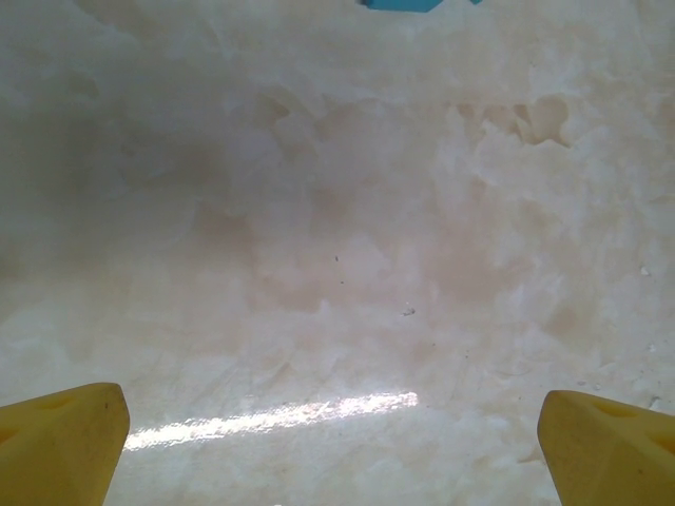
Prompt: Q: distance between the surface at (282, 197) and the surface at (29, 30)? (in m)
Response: 0.100 metres.

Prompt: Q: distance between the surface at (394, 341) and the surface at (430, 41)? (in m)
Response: 0.141 metres.

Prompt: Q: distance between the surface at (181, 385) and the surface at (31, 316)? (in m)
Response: 0.058 metres.

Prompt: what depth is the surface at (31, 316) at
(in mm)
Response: 141 millimetres.

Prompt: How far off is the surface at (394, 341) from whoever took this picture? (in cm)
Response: 19.8 centimetres.

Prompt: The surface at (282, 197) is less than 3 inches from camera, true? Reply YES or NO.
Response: NO.

